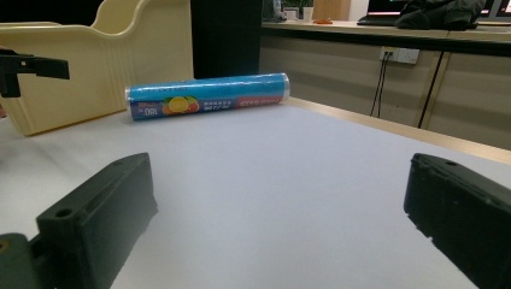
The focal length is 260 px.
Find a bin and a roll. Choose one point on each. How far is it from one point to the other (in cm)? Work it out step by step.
Bin: at (95, 59), depth ≈ 42.3 cm
Roll: at (207, 94), depth ≈ 47.0 cm
Gap across the image ≈ 18.1 cm
Depth gap = 47.0 − 42.3 = 4.7 cm
Total distance = √(gap across the image² + depth gap²) = √(18.1² + 4.7²) = 18.7 cm
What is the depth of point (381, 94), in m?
1.463
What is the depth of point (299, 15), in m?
1.956
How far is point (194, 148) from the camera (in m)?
0.369
